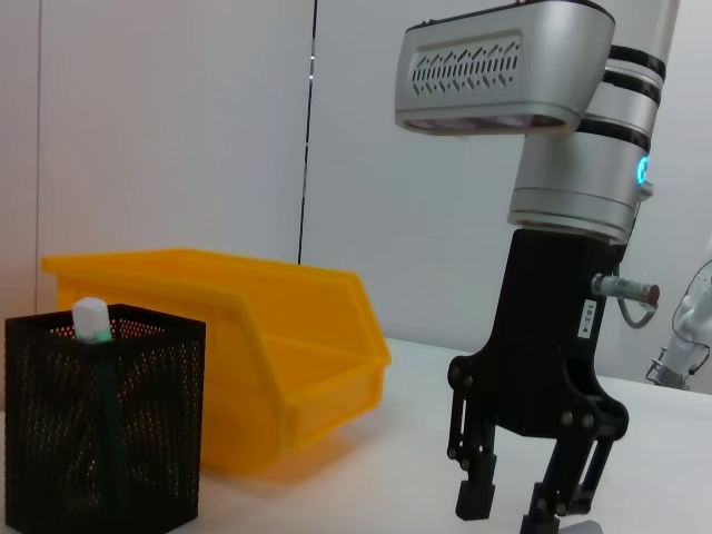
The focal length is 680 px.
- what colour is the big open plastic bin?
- yellow-orange
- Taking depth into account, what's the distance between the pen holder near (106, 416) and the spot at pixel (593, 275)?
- 22.2 cm
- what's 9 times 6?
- 54
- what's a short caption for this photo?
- robot arm working at a white table
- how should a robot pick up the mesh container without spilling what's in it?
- grip it gently by its sides and keep it upright while lifting.
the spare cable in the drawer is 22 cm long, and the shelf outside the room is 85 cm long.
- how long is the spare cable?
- 22 cm
